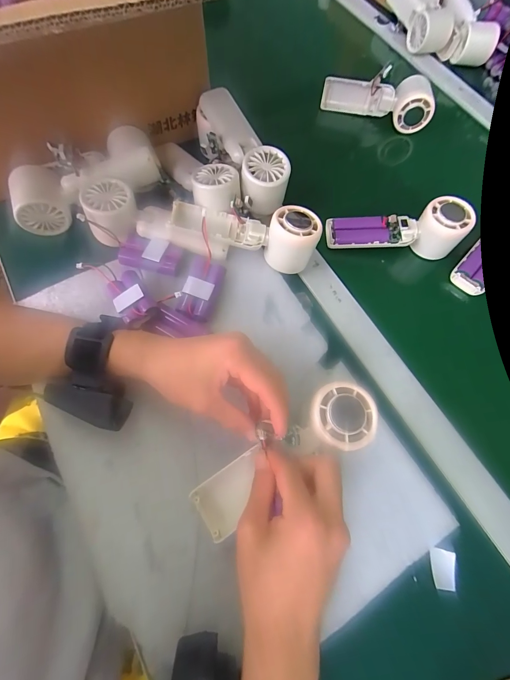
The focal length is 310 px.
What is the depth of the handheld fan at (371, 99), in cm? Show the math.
Endpoints: (325, 78), (435, 111)
Real size ≈ 17.7 cm
Size in the image = √((435 − 325)² + (111 − 78)²) = 115 px
Distance = focal length × real size ÷ size in the image = 310 × 17.7 ÷ 115 = 47.7 cm
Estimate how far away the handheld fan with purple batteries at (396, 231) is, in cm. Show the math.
Endpoints: (327, 247), (476, 218)
Real size ≈ 18.7 cm
Size in the image = √((476 − 327)² + (247 − 218)²) = 152 px
Distance = focal length × real size ÷ size in the image = 310 × 18.7 ÷ 152 = 38.1 cm
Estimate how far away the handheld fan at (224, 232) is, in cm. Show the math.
Endpoints: (139, 211), (315, 249)
Real size ≈ 20.1 cm
Size in the image = √((315 − 139)² + (249 − 211)²) = 180 px
Distance = focal length × real size ÷ size in the image = 310 × 20.1 ÷ 180 = 34.6 cm
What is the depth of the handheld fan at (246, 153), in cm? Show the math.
Endpoints: (199, 97), (283, 200)
Real size ≈ 16.3 cm
Size in the image = √((283 − 199)² + (200 − 97)²) = 133 px
Distance = focal length × real size ÷ size in the image = 310 × 16.3 ÷ 133 = 38.0 cm
